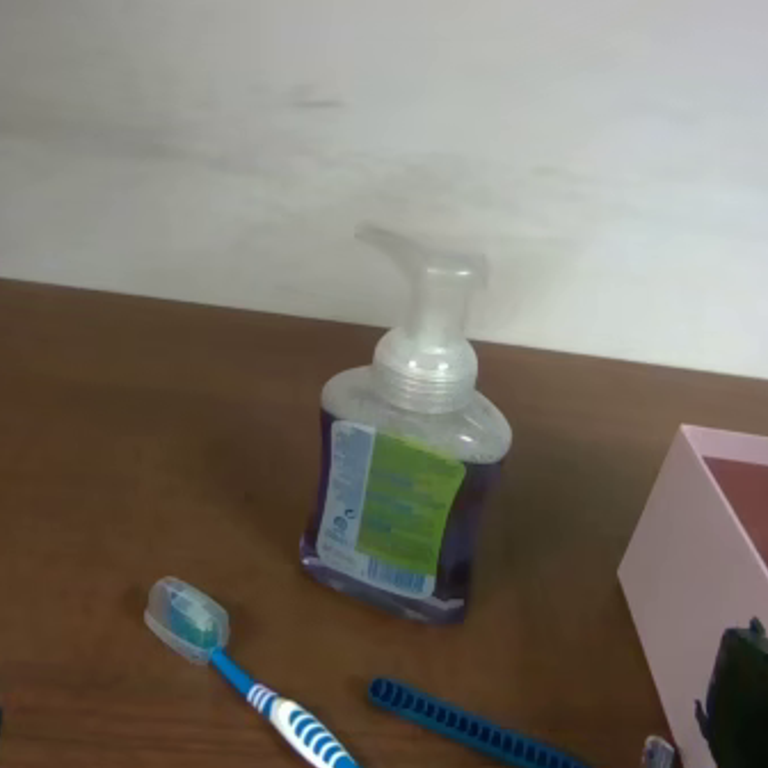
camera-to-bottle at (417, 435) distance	29.1 centimeters
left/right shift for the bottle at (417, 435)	Right by 2.4 centimeters
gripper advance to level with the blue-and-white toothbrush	16.3 centimeters
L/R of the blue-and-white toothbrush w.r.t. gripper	Left
